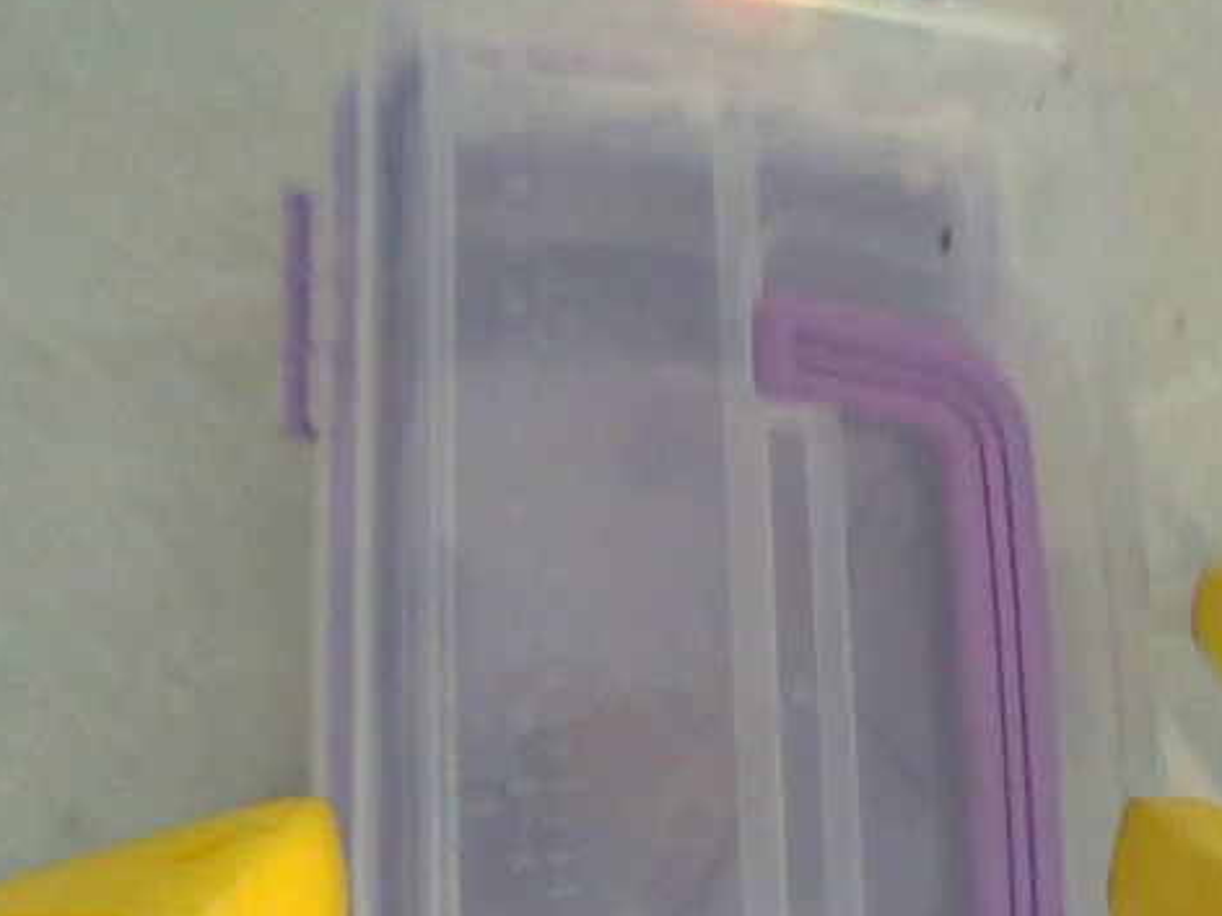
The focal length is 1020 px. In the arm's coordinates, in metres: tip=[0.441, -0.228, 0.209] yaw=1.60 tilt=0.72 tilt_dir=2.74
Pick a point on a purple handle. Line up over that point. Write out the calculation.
Purple handle: at (1007, 621)
Spot straight below the gripper: (479, 732)
Error right in the image ~ 0.079 m
Error up in the image ~ 0.025 m
Image right, in the arm's axes = (cos(yaw), sin(yaw)) = (cos(1.60), sin(1.60)) = (-0.029, 1.000)
Image up, in the arm's axes = (-sin(yaw), cos(yaw)) = (-1.000, -0.029)
Move = error right * image right + error up * image up = 0.079 * (-0.029, 1.000) + 0.025 * (-1.000, -0.029) = (-0.027, 0.078) m
Goal = tip + move = (0.441, -0.228) + (-0.027, 0.078) = (0.414, -0.150) m
Length of the move = sqrt((-0.027)**2 + 0.078**2) = 0.083 m
Lined up before the move (within 0.02 m)? 0.083 >= 0.02, so no
